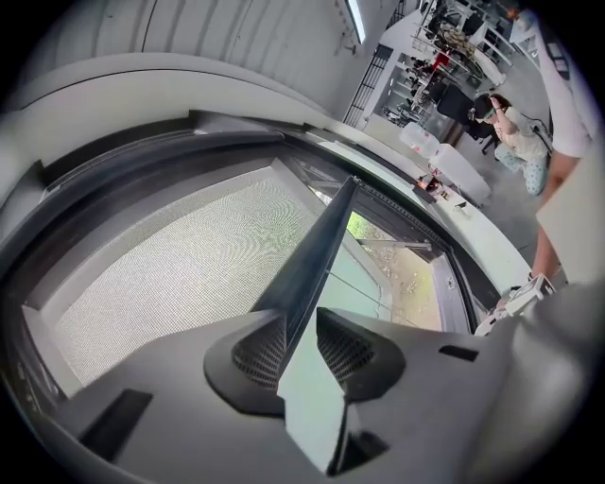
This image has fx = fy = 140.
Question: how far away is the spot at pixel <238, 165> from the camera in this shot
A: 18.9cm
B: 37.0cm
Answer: B: 37.0cm

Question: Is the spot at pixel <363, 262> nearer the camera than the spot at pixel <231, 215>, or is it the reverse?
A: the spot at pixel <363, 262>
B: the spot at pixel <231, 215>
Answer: B: the spot at pixel <231, 215>

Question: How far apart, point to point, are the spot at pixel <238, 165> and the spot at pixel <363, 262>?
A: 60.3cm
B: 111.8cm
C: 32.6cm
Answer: A: 60.3cm

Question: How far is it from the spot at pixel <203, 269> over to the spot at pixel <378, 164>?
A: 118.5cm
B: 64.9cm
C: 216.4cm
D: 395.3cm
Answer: C: 216.4cm

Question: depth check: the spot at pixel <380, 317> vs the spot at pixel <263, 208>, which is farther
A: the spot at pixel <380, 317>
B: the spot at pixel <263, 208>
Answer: A: the spot at pixel <380, 317>

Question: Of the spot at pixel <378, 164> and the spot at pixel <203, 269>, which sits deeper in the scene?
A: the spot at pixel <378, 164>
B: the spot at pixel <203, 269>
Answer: A: the spot at pixel <378, 164>

